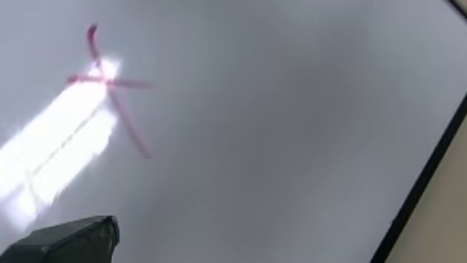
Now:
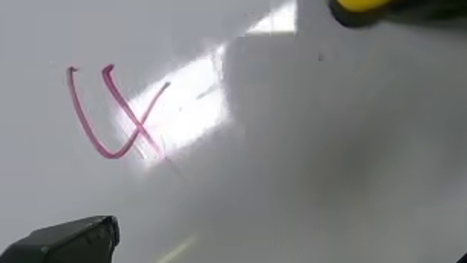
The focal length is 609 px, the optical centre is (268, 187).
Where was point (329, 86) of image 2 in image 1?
[162, 183]
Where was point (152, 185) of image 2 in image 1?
out of view
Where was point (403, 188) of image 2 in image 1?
out of view
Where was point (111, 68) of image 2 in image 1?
out of view
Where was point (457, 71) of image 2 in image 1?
[287, 131]
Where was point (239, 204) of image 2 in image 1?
out of view
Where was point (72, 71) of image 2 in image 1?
out of view
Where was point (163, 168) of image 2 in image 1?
out of view
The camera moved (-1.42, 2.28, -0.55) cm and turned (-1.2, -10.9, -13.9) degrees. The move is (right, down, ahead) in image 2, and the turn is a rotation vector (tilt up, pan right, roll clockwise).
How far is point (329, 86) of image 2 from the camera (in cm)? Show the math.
Same point in image 1: (162, 183)
Lens distortion: small
Without the rotation = (162, 183) rotated by (1.2, 10.9, 13.9) degrees = (283, 159)
Parallax in y = 159 - 86 = 73 px
Pixels from centre = 159 - 187 = -28 px
Depth = (focal length * move down - pixels from centre * move ahead) / parallax = (609 * 2.28 - (-28) * (-0.55)) / 73 = (1388.52 - 15.4) / 73 = 1373.12 / 73 = 18.8 cm
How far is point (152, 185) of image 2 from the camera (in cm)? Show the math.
Same point in image 1: out of view, so can't triangulate
Estimated depth ~ 16.4 cm
